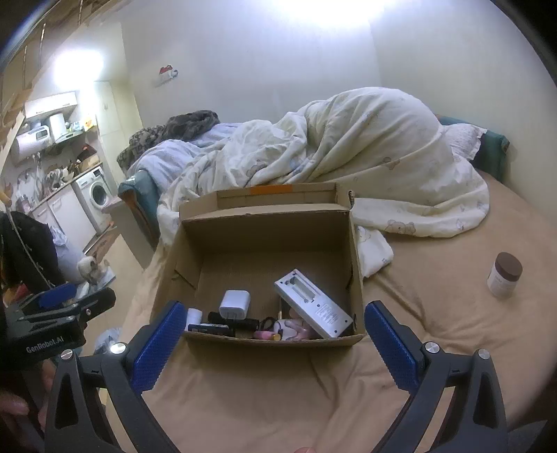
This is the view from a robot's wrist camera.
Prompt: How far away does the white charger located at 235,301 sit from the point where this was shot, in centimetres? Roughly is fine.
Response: 32

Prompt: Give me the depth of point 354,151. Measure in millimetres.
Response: 459

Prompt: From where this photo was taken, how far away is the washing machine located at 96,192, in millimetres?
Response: 2036

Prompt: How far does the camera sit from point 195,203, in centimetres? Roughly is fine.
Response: 41

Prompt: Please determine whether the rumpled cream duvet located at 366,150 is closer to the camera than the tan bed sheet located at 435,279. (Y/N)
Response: N.

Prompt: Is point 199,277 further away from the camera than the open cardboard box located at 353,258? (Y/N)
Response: Y.

